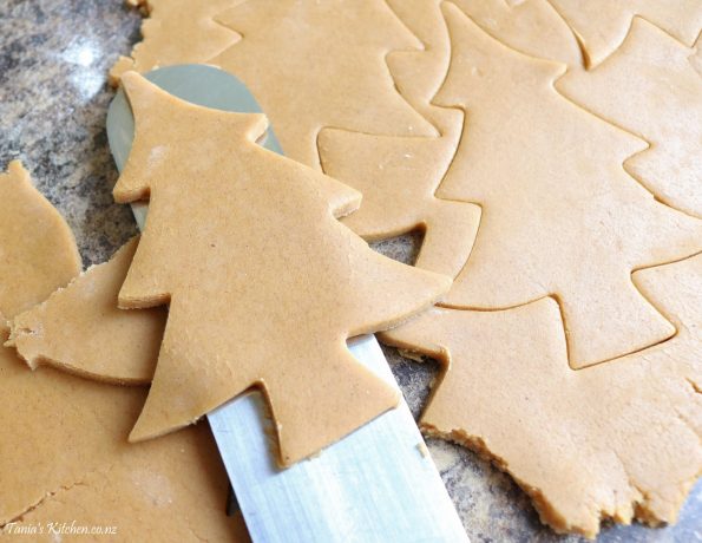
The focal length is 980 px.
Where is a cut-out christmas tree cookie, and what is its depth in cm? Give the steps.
Location: (253, 277)
Endpoints: (132, 72), (345, 433)
Span in pixels = √((345 − 132)² + (433 − 72)²) = 419 px
True span ≈ 9.5 cm
Distance from the camera = focal length × true span / span in pixels = 980 × 9.5 / 419 = 22.2 cm
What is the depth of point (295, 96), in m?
0.261
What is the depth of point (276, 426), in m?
0.210
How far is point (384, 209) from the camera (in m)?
0.243
